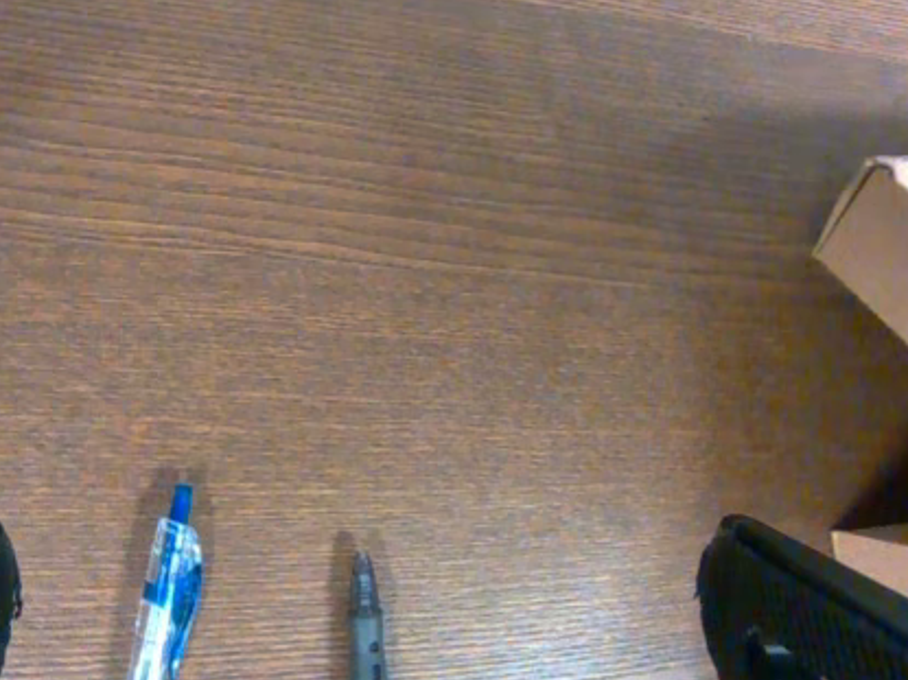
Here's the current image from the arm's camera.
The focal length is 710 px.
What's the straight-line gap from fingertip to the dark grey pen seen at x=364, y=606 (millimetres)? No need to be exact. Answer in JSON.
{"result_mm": 136}
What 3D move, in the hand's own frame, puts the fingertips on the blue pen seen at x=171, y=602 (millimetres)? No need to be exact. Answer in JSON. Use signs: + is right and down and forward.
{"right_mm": -56, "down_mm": 93, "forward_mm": 74}
